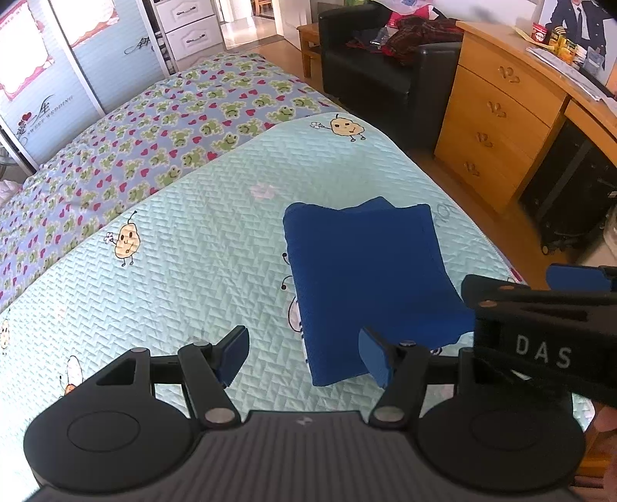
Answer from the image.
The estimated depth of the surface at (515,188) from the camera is 82.2 centimetres.
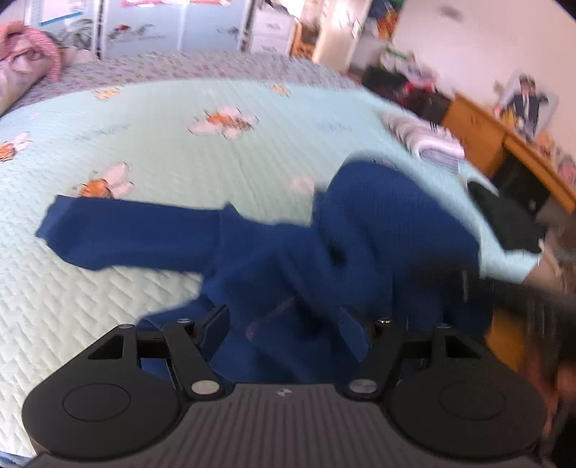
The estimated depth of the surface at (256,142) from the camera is 50.7 centimetres.
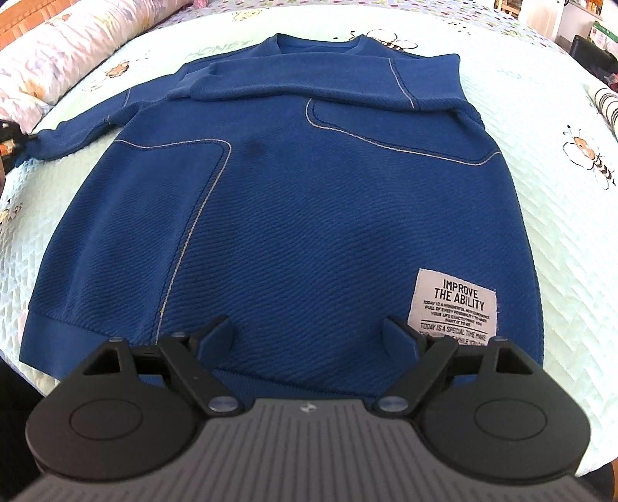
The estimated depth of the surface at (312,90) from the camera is 25.7 centimetres.
